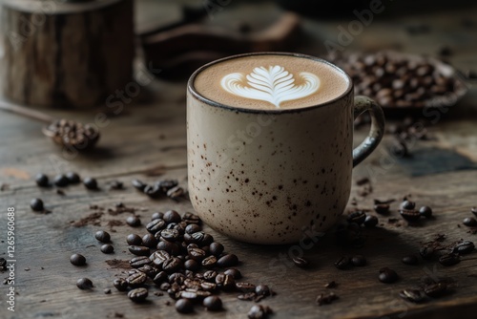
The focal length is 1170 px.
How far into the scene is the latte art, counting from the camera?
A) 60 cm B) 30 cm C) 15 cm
A
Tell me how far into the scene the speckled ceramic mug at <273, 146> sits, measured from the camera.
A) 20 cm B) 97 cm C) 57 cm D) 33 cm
C
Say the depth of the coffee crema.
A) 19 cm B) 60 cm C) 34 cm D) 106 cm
B
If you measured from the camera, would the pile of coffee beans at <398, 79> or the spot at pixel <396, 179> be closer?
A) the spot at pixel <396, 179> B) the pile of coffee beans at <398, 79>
A
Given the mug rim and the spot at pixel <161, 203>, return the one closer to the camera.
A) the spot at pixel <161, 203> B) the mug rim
B
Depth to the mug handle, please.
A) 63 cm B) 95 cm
A
